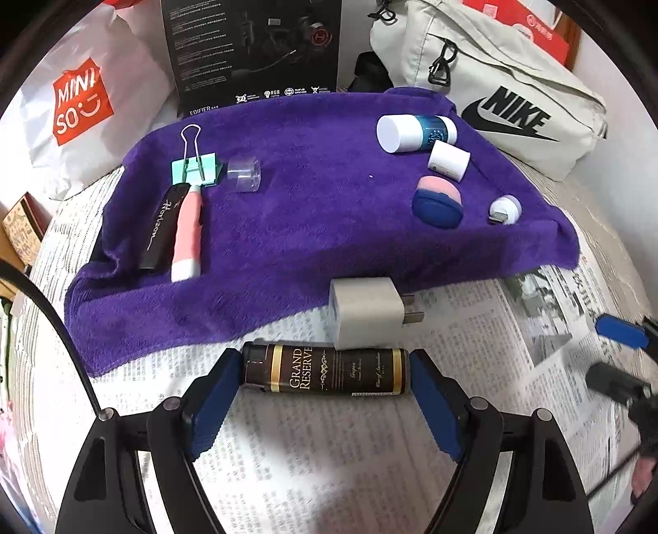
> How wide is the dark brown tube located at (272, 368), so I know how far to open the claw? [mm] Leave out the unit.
21
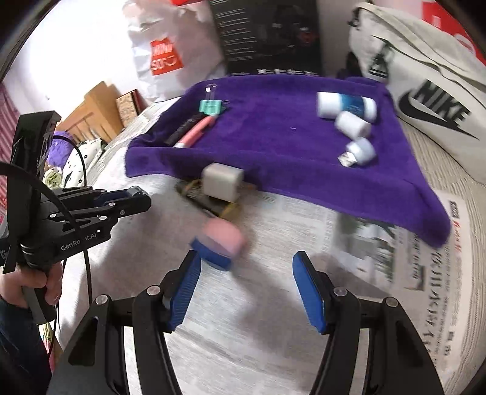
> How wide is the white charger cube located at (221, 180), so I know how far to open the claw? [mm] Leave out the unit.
34
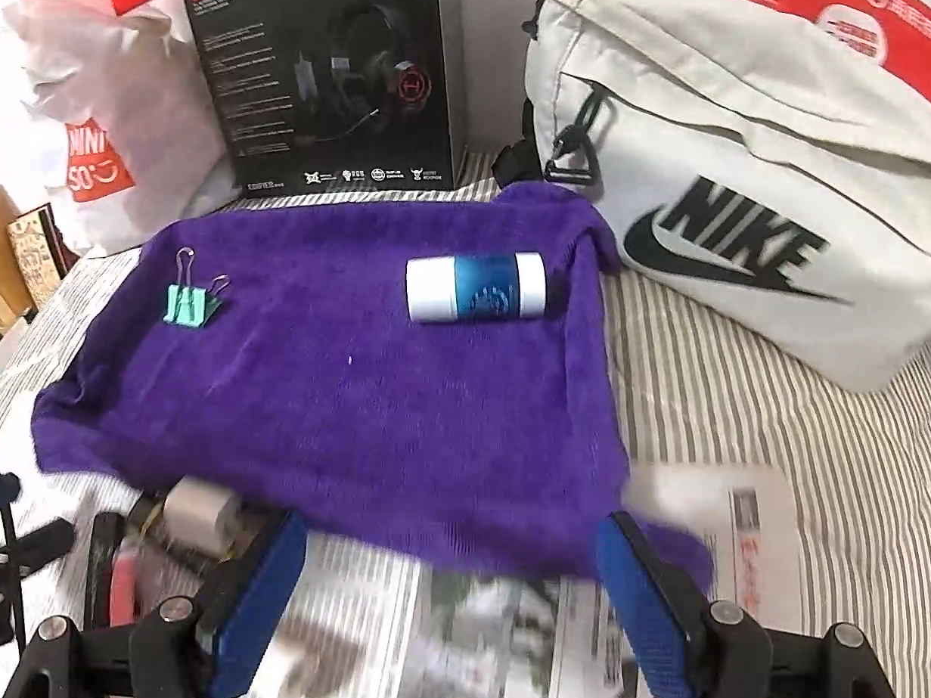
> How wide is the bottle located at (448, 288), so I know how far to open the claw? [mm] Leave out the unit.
35
